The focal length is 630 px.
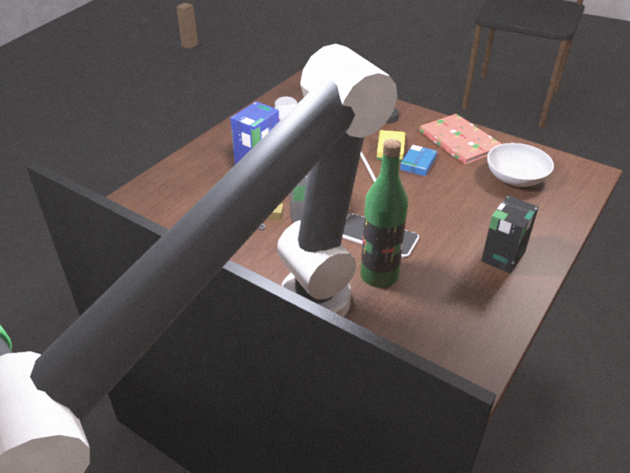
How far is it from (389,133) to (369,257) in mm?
513

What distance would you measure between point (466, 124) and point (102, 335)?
123.6 centimetres

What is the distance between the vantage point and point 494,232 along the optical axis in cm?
120.4

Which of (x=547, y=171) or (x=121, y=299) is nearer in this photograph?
(x=121, y=299)

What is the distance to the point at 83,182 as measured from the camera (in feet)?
8.78

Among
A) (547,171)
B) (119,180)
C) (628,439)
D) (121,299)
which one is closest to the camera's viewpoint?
(121,299)

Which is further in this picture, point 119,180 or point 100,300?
point 119,180

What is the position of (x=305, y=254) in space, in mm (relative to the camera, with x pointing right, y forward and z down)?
(-15, 1057, 30)

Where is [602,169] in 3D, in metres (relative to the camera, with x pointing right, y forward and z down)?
(0.688, 1.507, -0.159)

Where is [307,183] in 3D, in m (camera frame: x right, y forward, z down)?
(-0.012, 1.010, -0.085)

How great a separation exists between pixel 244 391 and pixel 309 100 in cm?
62.2

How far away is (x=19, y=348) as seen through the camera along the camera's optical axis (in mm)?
2002

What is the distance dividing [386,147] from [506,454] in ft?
3.60

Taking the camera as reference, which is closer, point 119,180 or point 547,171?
point 547,171

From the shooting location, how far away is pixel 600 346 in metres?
2.01

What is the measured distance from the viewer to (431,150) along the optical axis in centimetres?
152.9

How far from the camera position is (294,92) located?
70.53 inches

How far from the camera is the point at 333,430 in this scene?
1.10 meters

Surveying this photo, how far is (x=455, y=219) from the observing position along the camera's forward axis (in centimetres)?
136.4

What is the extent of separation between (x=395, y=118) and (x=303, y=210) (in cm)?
72.0

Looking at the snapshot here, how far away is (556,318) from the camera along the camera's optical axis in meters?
2.10

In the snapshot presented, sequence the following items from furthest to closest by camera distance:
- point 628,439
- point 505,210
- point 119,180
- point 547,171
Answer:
point 119,180, point 628,439, point 547,171, point 505,210

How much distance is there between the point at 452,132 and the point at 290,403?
83.1cm
